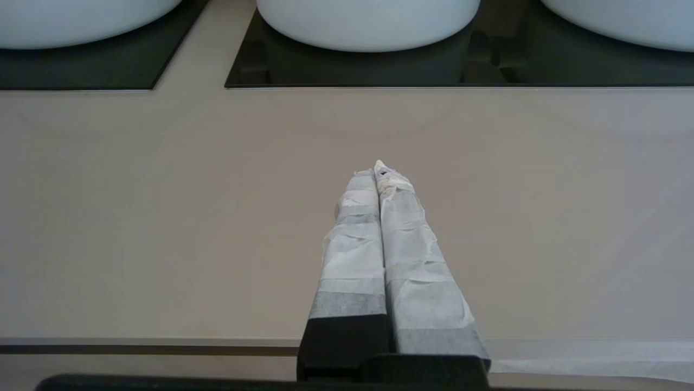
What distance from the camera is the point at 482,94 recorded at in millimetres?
368

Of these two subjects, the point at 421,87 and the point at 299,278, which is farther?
the point at 421,87

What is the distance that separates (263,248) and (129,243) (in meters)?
0.109

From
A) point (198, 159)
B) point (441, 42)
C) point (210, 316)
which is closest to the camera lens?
point (210, 316)

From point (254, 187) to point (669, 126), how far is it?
39.4cm

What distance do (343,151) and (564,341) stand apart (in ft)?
0.722

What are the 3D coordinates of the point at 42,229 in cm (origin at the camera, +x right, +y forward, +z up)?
(-25.1, 28.2, -2.7)

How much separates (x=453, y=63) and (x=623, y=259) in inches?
10.35

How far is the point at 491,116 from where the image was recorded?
34.7 cm

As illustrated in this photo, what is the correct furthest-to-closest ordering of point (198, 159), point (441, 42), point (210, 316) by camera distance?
point (441, 42)
point (198, 159)
point (210, 316)

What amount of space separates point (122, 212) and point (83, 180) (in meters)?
0.063

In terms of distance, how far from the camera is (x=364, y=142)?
0.331 meters

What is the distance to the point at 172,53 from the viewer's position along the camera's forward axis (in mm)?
439

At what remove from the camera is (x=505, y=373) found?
0.657 ft

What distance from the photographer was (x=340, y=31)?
39.4 centimetres

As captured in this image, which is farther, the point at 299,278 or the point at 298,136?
the point at 298,136

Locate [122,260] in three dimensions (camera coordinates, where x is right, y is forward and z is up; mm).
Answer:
(-172, 263, -48)

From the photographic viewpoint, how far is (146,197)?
0.299 m

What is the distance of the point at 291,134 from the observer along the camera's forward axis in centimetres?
34.1

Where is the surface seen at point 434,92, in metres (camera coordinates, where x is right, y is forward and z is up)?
(0.091, 0.372, 0.111)

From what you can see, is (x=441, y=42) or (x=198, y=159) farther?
(x=441, y=42)

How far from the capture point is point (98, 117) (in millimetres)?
368

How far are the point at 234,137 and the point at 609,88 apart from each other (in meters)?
0.394
